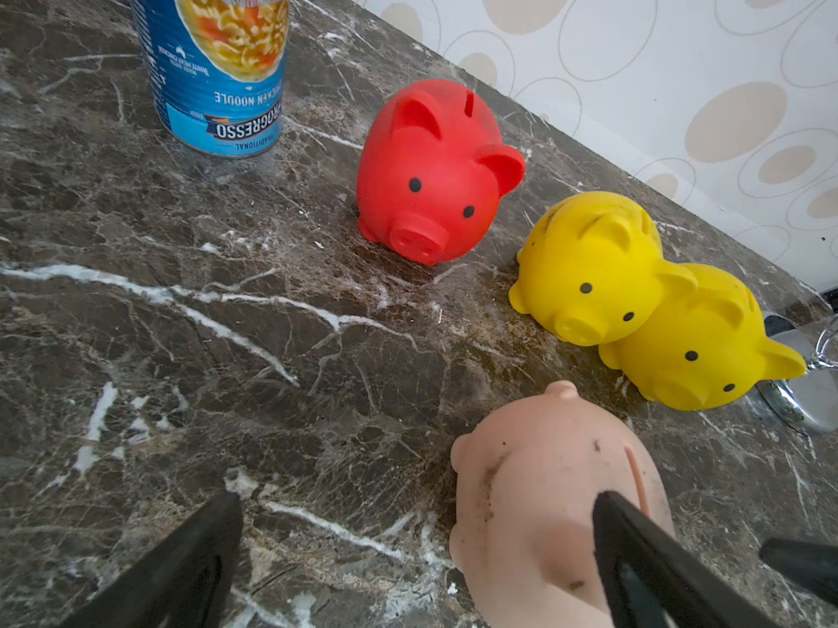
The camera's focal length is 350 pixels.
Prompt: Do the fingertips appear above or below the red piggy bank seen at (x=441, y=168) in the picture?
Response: below

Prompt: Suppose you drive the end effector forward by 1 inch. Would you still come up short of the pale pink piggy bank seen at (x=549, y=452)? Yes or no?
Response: yes

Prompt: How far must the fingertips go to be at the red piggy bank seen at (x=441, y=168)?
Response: around 6.6 inches

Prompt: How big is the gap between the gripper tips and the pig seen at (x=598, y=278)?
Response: around 7.9 inches

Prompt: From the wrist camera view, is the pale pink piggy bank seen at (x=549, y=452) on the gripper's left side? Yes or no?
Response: no

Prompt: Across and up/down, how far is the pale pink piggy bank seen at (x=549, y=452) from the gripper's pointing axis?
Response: right 2.4 inches and down 1.3 inches

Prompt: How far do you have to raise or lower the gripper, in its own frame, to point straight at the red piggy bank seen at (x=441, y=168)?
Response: up 2.6 inches

